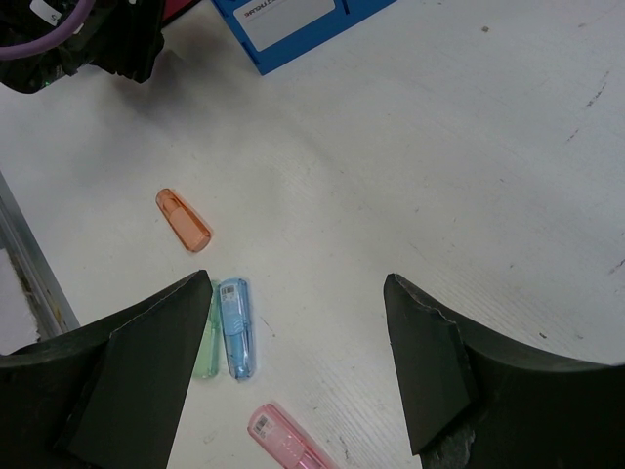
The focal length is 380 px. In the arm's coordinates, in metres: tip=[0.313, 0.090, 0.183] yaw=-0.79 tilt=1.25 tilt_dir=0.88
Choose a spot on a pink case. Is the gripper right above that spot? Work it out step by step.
Pink case: pixel (283, 439)
Where the gripper would land: (370, 330)
Gap right in the image ≈ -0.068 m
Gap up in the image ≈ -0.078 m
Image right, in the arm's axes = (cos(yaw), sin(yaw)) = (cos(-0.79), sin(-0.79)) = (0.704, -0.710)
Image up, in the arm's axes = (-sin(yaw), cos(yaw)) = (0.710, 0.704)
Move = gap right × image right + gap up × image up = -0.068 × (0.704, -0.710) + (-0.078) × (0.710, 0.704) = (-0.103, -0.007) m
New position = tip + move = (0.313, 0.090) + (-0.103, -0.007) = (0.210, 0.083) m
Distance to move = √((-0.103)² + (-0.007)²) = 0.103 m
Lined up (within 0.02 m)? 0.103 ≥ 0.02, so no
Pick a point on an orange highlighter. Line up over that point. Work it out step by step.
Orange highlighter: pixel (193, 234)
Where the gripper would land: (370, 330)
Gap right in the image ≈ -0.163 m
Gap up in the image ≈ 0.094 m
Image right, in the arm's axes = (cos(yaw), sin(yaw)) = (cos(-0.79), sin(-0.79)) = (0.704, -0.710)
Image up, in the arm's axes = (-sin(yaw), cos(yaw)) = (0.710, 0.704)
Move = gap right × image right + gap up × image up = -0.163 × (0.704, -0.710) + 0.094 × (0.710, 0.704) = (-0.048, 0.182) m
New position = tip + move = (0.313, 0.090) + (-0.048, 0.182) = (0.265, 0.272) m
Distance to move = √((-0.048)² + 0.182²) = 0.188 m
Lined up already (within 0.02 m)? 0.188 ≥ 0.02, so no
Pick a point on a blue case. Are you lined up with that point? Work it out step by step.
Blue case: pixel (261, 19)
Where the gripper would land: (370, 330)
Gap right in the image ≈ -0.076 m
Gap up in the image ≈ 0.277 m
Image right, in the arm's axes = (cos(yaw), sin(yaw)) = (cos(-0.79), sin(-0.79)) = (0.704, -0.710)
Image up, in the arm's axes = (-sin(yaw), cos(yaw)) = (0.710, 0.704)
Move = gap right × image right + gap up × image up = -0.076 × (0.704, -0.710) + 0.277 × (0.710, 0.704) = (0.143, 0.249) m
New position = tip + move = (0.313, 0.090) + (0.143, 0.249) = (0.456, 0.339) m
Distance to move = √(0.143² + 0.249²) = 0.287 m
Lined up (within 0.02 m)? 0.287 ≥ 0.02, so no
